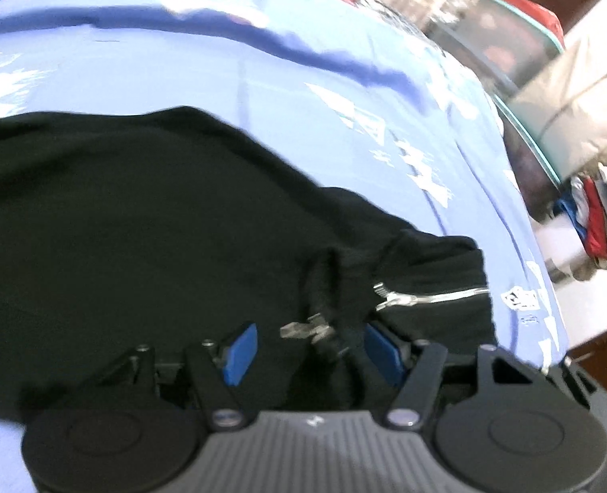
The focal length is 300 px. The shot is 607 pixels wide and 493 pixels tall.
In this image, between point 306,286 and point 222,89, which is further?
point 222,89

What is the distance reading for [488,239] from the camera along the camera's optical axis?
0.421m

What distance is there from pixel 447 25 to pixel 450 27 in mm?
16

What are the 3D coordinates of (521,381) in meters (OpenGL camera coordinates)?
(0.066, -0.040, -0.066)

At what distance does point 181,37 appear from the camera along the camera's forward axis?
1.136ft

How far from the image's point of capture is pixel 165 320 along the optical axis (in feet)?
0.539

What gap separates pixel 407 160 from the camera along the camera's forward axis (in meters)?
0.425

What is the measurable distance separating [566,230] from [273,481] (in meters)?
0.888

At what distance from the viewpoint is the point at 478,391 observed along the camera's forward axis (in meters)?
0.062

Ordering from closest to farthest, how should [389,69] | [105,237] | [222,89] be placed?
[105,237] → [222,89] → [389,69]

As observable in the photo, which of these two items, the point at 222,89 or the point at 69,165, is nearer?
the point at 69,165

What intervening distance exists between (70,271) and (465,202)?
0.529m

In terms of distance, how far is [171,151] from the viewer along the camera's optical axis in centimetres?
22.6

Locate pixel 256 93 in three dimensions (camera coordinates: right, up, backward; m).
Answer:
(-0.062, 0.200, -0.350)

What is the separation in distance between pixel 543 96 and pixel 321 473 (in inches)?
39.66

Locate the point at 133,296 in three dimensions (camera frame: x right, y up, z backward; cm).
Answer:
(-10.7, -3.0, -16.4)

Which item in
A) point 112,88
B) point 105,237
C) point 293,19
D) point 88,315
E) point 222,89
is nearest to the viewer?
point 88,315

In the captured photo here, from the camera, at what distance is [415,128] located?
517 millimetres

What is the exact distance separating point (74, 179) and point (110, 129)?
6.3cm

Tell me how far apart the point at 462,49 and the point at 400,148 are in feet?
2.902

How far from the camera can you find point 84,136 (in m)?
0.189

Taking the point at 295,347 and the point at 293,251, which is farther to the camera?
the point at 293,251

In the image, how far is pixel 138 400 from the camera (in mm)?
60
